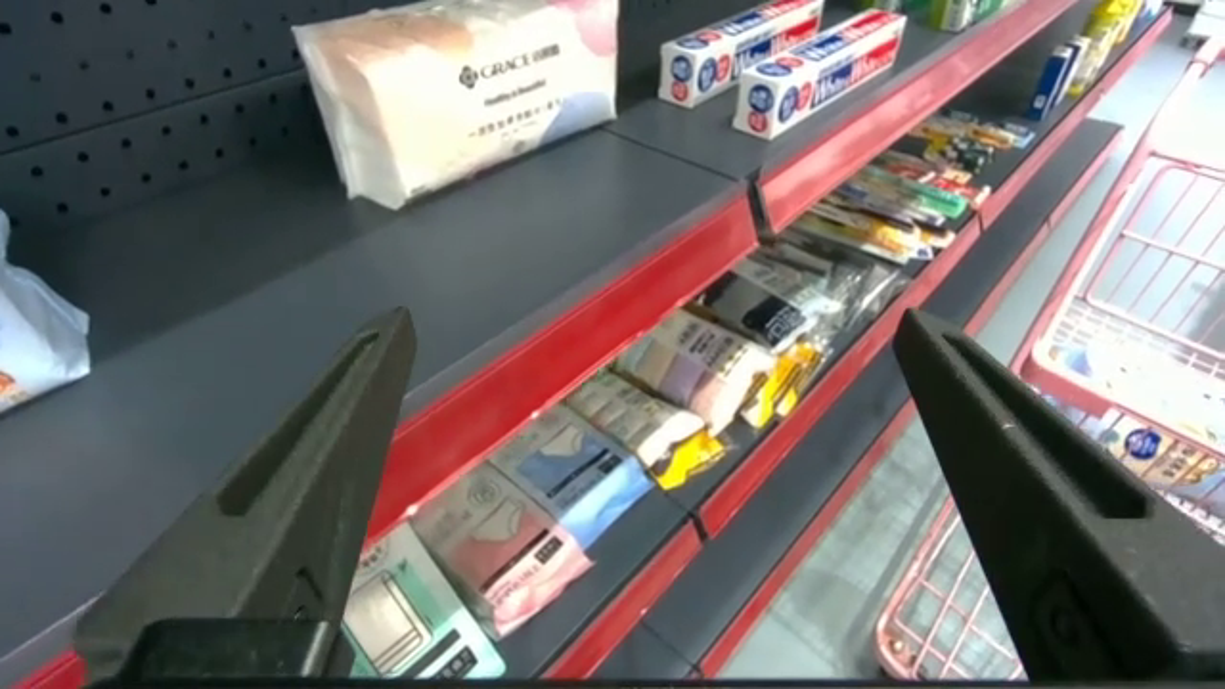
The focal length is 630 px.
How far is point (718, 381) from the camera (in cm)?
79.5
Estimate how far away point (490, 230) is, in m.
0.40
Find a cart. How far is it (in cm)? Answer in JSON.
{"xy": [1120, 381], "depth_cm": 60.2}
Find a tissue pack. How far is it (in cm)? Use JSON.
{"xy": [452, 79], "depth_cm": 38.7}
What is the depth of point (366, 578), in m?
0.57
